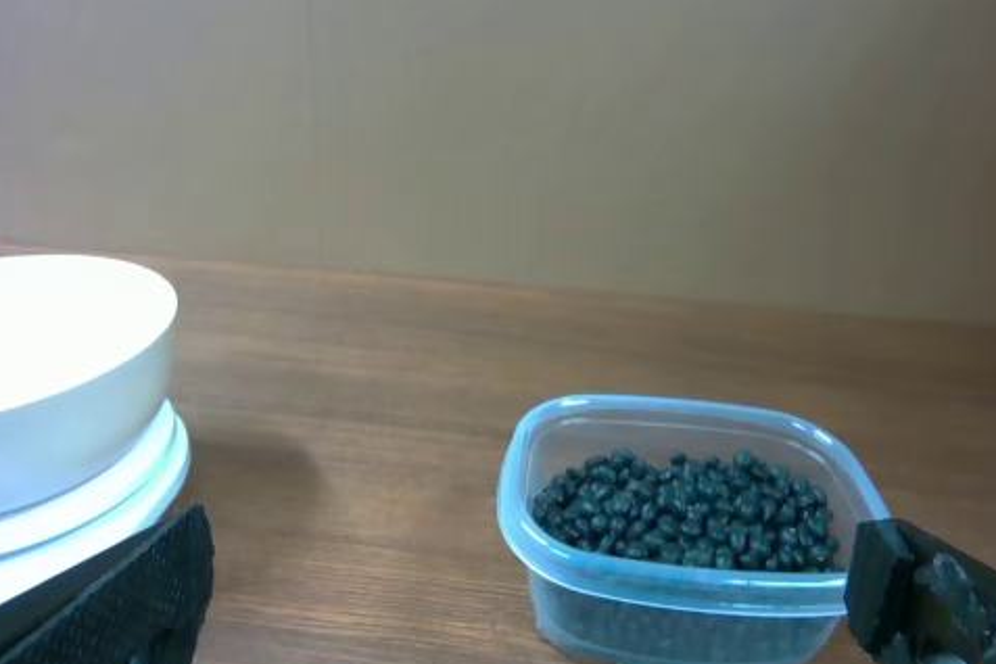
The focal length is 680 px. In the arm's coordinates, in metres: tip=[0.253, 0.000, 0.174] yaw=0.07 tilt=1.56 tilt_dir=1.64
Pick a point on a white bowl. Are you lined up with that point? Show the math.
White bowl: pixel (21, 335)
Going straight down, the gripper lands: below the picture
Offset right in the picture ≈ -0.286 m
Offset up in the picture ≈ 0.257 m
Picture right, in the arm's axes = (cos(yaw), sin(yaw)) = (cos(0.07), sin(0.07)) = (0.998, 0.070)
Picture up, in the arm's axes = (-sin(yaw), cos(yaw)) = (-0.070, 0.998)
Move = offset right * picture right + offset up * picture up = -0.286 * (0.998, 0.070) + 0.257 * (-0.070, 0.998) = (-0.303, 0.236) m
New position = tip + move = (0.253, 0.000) + (-0.303, 0.236) = (-0.050, 0.236) m
Distance to move = sqrt((-0.303)^2 + 0.236^2) = 0.384 m
Lined up (within 0.02 m)? 0.384 >= 0.02, so no
